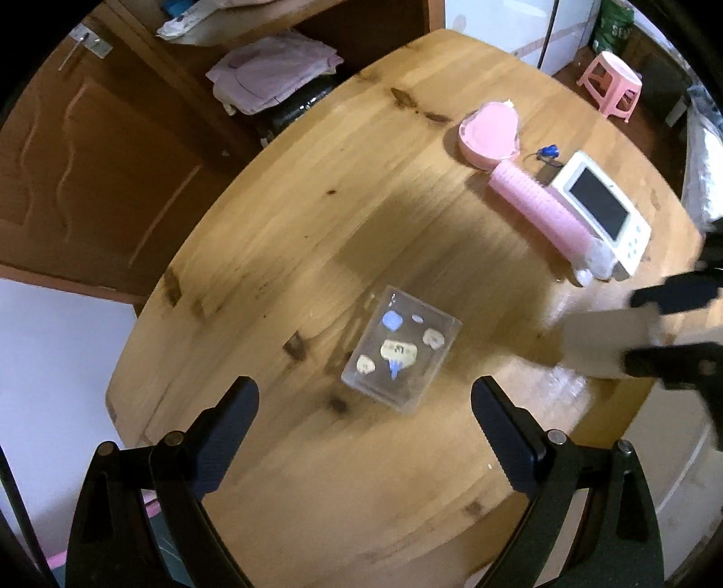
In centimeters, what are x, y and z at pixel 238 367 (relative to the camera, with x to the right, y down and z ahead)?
(-9.5, 4.9, 19.6)

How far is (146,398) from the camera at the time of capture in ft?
0.70

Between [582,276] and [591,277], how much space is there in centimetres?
1.5

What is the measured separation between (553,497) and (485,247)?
0.16 metres

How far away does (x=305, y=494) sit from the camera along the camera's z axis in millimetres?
174

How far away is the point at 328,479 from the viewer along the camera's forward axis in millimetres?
172

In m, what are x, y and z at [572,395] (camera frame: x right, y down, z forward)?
(0.147, 0.064, 0.146)

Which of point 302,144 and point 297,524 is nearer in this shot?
point 297,524

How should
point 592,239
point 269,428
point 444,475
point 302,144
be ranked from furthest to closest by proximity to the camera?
point 302,144, point 269,428, point 444,475, point 592,239

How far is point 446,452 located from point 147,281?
136.2cm

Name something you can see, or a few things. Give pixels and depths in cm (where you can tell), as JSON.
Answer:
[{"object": "wooden table", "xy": [316, 195], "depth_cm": 20.0}, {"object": "clear plastic box", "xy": [400, 351]}, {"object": "pink stool", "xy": [612, 86]}]

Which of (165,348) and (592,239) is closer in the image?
(592,239)

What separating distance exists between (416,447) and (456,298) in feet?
0.33

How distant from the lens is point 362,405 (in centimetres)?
17.5

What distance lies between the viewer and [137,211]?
741mm

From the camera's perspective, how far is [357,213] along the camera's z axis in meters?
0.19

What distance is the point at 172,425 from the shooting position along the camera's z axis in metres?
0.20

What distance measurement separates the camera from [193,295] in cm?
21.3
